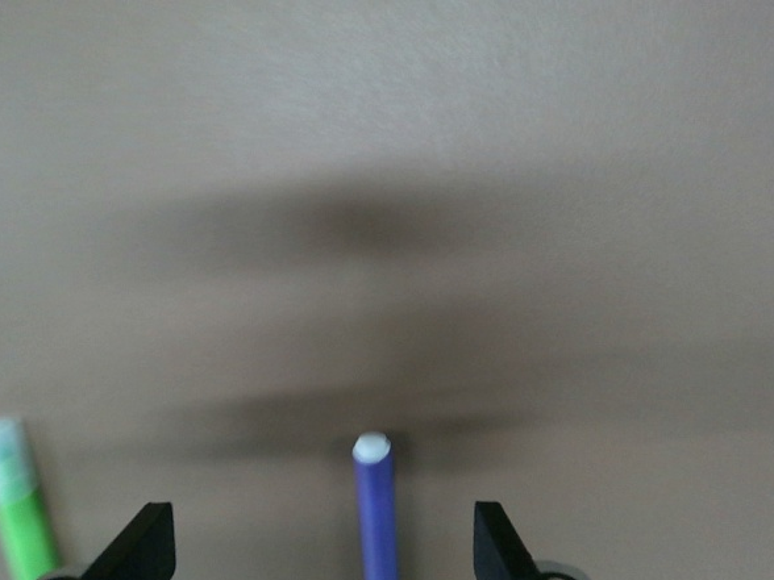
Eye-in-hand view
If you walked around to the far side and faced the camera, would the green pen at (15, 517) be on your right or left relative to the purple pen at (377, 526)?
right
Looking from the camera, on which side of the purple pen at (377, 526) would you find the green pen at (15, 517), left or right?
left
